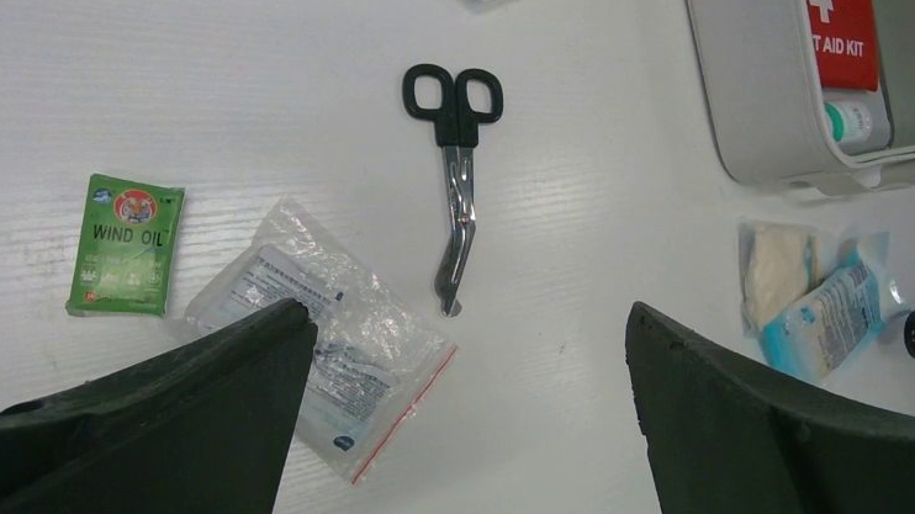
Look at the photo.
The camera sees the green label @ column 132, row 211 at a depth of 22 cm.
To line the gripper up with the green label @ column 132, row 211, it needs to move 14 cm left.
